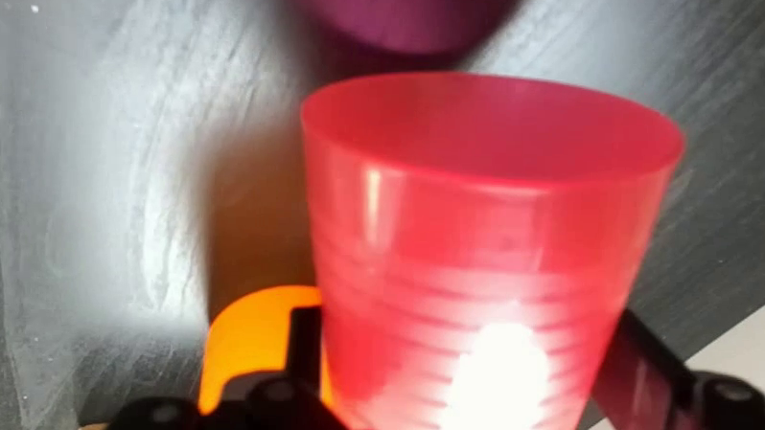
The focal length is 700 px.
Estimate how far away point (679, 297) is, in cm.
28.7
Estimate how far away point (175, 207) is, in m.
0.209
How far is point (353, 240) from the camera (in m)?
0.128
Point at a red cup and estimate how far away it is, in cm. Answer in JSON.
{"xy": [486, 178], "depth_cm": 10.9}
